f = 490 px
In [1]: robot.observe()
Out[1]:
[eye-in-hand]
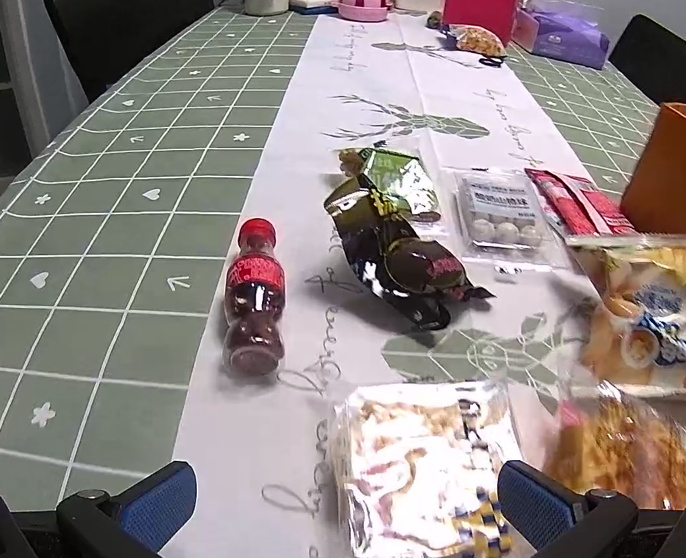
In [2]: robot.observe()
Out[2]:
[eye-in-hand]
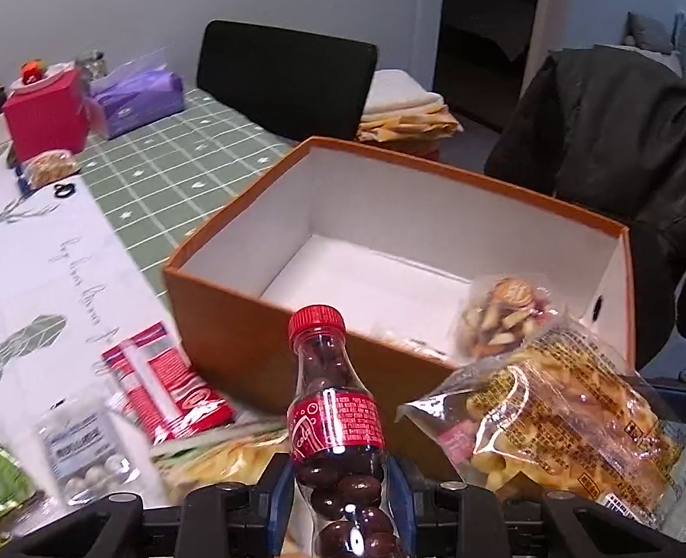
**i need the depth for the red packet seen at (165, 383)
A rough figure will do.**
35 cm

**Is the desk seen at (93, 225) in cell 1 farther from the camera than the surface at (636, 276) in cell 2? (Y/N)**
N

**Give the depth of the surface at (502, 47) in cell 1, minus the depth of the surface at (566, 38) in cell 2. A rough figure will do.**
-132 cm

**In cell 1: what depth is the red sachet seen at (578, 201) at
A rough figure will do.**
34 cm

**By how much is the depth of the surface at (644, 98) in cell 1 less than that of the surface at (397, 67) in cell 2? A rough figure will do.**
76 cm

